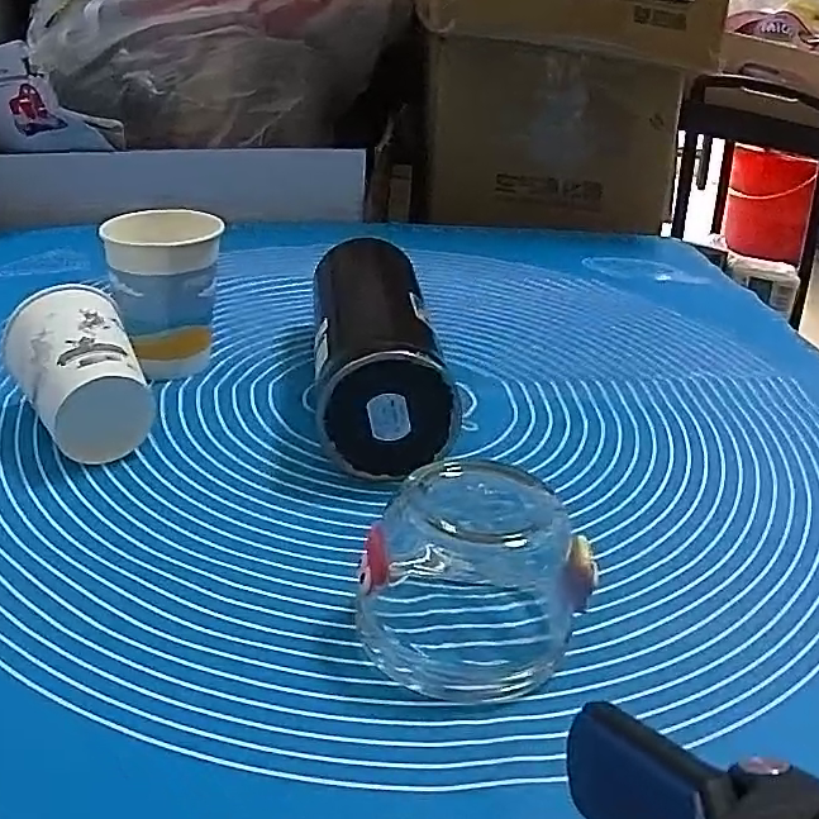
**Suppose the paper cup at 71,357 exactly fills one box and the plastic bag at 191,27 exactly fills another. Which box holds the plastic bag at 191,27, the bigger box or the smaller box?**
the bigger box

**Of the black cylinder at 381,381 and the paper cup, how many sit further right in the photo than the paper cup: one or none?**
one

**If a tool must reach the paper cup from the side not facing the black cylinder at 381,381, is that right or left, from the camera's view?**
left

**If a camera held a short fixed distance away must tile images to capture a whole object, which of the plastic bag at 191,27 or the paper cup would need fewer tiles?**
the paper cup

